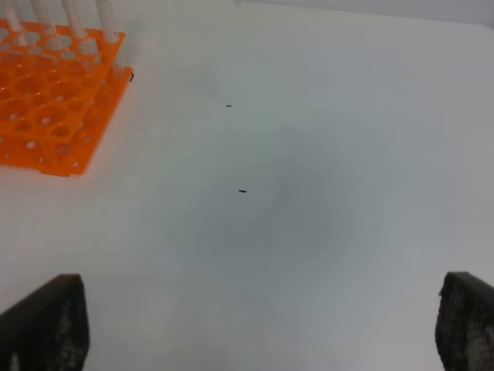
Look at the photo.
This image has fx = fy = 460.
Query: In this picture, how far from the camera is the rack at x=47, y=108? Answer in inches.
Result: Roughly 17.0 inches from the viewpoint.
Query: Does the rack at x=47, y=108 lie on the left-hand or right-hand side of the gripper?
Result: Hmm, left.
